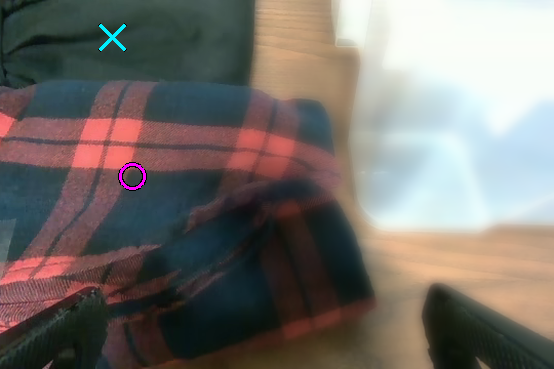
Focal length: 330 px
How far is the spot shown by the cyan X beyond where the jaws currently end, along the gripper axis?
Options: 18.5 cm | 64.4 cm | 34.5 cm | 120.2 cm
18.5 cm

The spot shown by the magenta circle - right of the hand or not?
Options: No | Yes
No

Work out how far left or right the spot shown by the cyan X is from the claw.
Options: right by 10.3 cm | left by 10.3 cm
left by 10.3 cm

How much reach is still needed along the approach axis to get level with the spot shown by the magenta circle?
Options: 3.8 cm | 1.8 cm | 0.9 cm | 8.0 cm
8.0 cm

